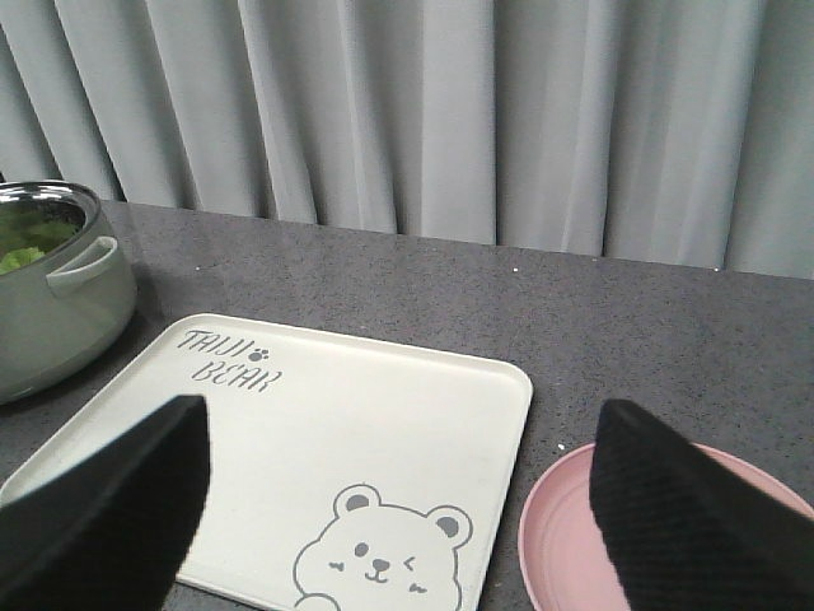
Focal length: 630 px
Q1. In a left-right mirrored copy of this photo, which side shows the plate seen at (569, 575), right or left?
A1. Left.

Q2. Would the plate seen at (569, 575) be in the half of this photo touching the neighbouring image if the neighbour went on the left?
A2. No.

